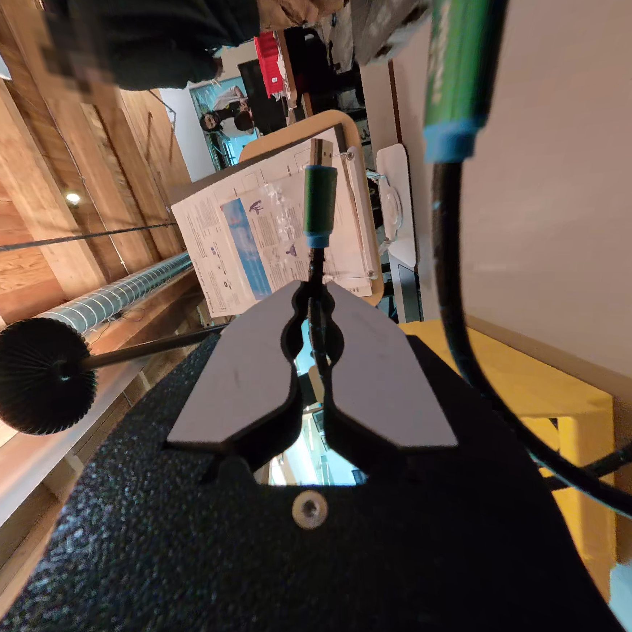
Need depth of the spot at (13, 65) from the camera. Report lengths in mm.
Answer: 3075
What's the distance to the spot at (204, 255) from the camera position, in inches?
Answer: 26.8
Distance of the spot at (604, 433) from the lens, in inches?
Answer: 9.0
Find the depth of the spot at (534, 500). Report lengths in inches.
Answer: 2.2
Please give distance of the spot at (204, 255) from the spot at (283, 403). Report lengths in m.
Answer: 0.682
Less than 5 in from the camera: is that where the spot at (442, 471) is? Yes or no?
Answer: yes
